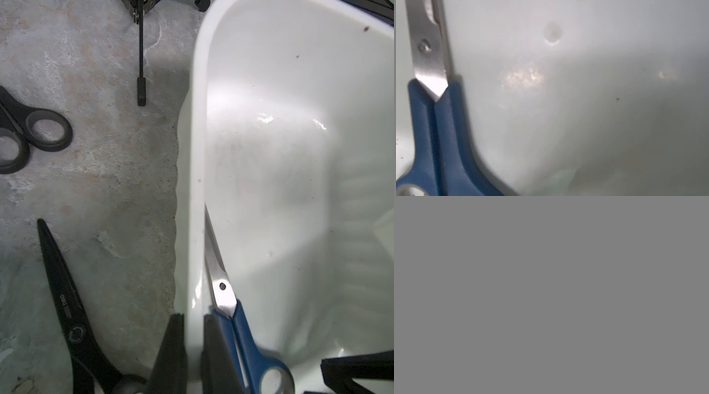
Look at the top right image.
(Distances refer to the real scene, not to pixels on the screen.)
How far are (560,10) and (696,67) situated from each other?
0.04 meters

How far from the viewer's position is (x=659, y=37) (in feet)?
0.28

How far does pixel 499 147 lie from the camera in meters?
0.10

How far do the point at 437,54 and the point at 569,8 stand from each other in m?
0.05

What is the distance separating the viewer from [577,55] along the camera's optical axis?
8.9 cm

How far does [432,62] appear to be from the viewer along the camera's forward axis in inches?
3.57

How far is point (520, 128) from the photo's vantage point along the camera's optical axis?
0.10 meters

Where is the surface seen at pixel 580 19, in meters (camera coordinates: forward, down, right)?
(0.086, -0.023, 0.008)

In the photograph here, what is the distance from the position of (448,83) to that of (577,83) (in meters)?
0.05

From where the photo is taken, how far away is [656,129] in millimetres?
91

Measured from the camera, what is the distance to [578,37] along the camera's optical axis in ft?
0.29

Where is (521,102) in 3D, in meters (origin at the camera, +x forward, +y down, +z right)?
(0.096, 0.002, -0.013)

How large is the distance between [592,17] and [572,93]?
0.02m

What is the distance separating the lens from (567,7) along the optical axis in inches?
3.40

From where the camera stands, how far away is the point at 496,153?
0.344 feet

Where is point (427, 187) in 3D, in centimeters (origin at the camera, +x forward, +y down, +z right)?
(10.7, 4.0, -6.0)

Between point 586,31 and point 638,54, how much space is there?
18 mm
